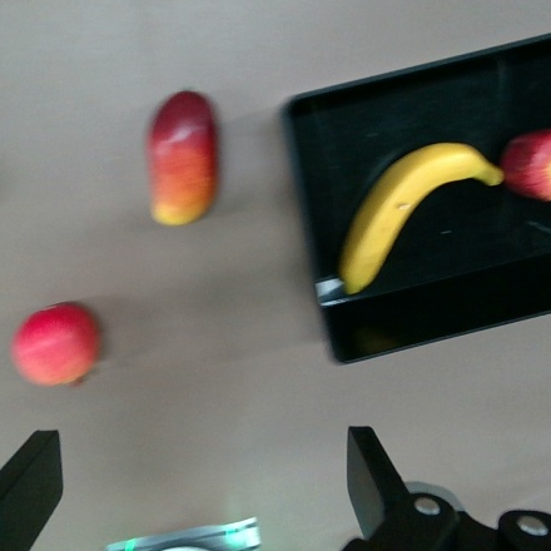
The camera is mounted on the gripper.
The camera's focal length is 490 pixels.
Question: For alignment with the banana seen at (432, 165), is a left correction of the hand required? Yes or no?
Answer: no

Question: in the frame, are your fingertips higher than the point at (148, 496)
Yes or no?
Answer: yes

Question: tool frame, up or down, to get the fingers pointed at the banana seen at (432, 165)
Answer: up

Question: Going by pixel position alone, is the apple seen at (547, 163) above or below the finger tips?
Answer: above

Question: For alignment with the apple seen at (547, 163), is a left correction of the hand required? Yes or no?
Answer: no

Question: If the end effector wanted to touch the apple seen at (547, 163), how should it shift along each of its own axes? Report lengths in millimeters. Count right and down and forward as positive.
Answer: (289, -121, 282)

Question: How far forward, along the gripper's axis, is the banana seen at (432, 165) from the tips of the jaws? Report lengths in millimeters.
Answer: 304

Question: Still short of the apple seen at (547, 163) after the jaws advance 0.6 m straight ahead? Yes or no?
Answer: no

